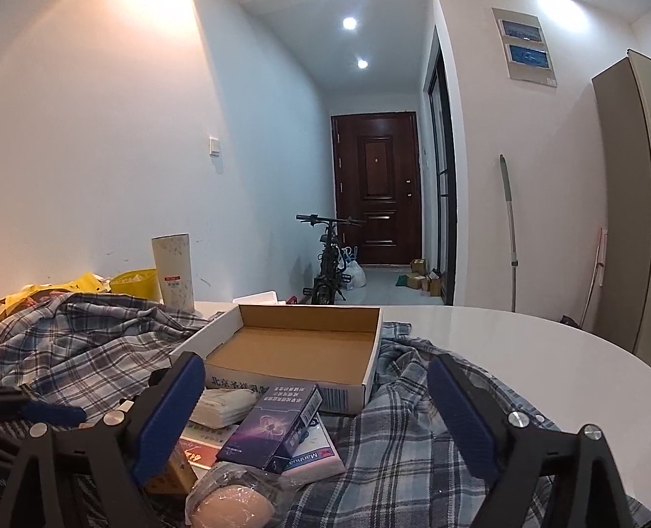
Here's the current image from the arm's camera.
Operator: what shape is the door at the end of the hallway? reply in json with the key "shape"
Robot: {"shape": "rectangle"}
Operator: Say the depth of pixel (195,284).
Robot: Approx. 1302 mm
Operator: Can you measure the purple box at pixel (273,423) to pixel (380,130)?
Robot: Approx. 4268 mm
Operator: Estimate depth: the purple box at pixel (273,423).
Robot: Approx. 211 mm
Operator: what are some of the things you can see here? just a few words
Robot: open box, plaid cloth, white table, bike, door
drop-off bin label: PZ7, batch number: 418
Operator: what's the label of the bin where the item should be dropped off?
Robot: it should go in the bin labelled PZ7.
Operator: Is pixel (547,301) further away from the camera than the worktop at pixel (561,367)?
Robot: Yes
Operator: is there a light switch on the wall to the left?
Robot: yes, there's a white switch on the left wall.
